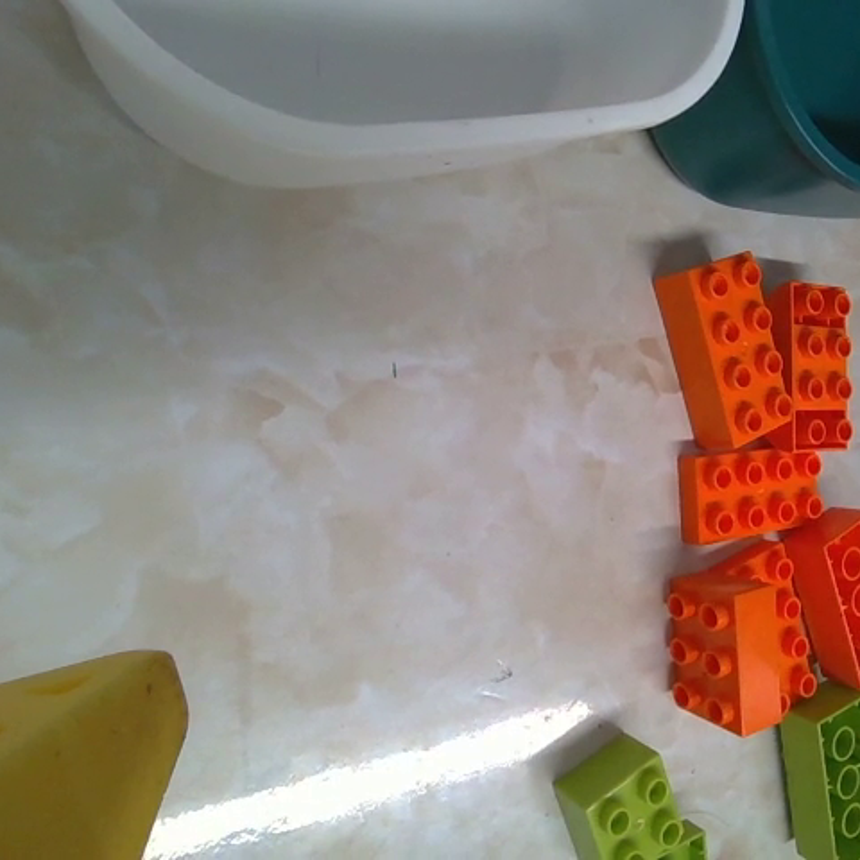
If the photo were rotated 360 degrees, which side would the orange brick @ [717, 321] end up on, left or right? right
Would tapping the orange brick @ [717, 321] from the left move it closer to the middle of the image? no
